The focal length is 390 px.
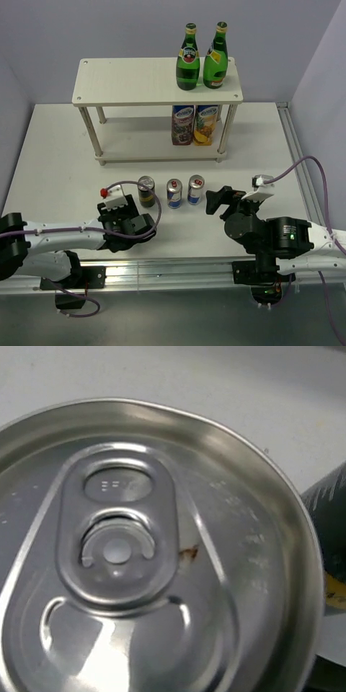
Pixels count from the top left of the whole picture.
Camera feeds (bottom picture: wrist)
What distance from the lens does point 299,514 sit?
3.73 inches

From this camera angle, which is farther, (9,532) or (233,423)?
(233,423)

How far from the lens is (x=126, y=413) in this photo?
101mm

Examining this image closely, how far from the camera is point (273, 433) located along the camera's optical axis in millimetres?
261

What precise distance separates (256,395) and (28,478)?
0.692ft

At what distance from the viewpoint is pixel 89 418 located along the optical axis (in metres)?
0.100

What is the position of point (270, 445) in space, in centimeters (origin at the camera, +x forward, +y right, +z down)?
(25.7, 6.2, -4.6)

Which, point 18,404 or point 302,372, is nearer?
point 18,404

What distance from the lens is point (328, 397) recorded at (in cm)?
27.8

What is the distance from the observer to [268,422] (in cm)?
26.3

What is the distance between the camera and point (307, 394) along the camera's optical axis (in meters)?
0.276

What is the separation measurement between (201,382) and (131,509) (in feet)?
0.667

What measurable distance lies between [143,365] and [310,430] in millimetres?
117

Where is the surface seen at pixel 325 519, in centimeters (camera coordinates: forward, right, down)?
(13.8, 5.2, 0.1)

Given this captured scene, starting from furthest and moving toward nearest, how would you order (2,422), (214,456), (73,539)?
(2,422) > (214,456) > (73,539)

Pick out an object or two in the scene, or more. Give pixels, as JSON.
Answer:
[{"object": "silver-topped can", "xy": [113, 576]}]

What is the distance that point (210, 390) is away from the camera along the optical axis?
26.5 cm
